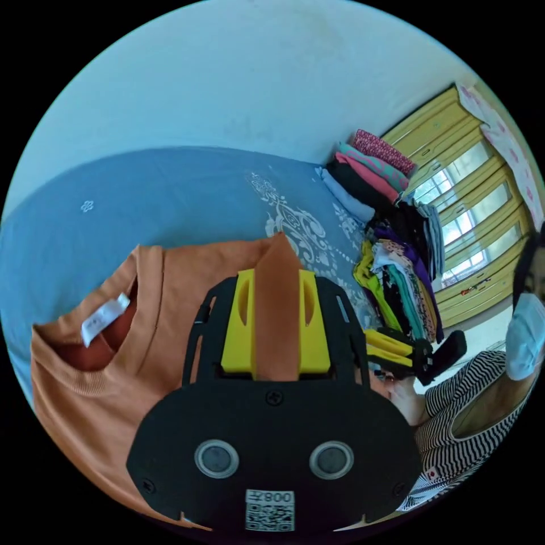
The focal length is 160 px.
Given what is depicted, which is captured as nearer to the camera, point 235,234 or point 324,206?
point 235,234

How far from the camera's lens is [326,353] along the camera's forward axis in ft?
0.223

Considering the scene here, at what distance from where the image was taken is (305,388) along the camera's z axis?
0.050 meters

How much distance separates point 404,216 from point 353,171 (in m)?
0.435

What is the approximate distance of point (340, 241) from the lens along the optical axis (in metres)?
0.663

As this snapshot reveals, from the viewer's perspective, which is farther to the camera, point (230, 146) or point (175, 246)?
point (230, 146)

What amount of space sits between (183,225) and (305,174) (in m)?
0.808

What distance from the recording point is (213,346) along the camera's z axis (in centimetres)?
7.0

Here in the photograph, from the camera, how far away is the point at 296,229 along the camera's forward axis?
19.23 inches

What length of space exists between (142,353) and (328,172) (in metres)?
1.199

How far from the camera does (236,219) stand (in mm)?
353

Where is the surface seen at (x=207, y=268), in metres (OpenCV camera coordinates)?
(-0.111, -0.016, 0.247)

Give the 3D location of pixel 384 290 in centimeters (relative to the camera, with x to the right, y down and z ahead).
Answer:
(44.5, 4.9, 56.8)

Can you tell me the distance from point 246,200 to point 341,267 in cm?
40.0

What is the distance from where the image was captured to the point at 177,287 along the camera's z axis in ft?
0.682

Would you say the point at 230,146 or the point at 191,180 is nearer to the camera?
the point at 191,180

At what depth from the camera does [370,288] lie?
1.882 feet
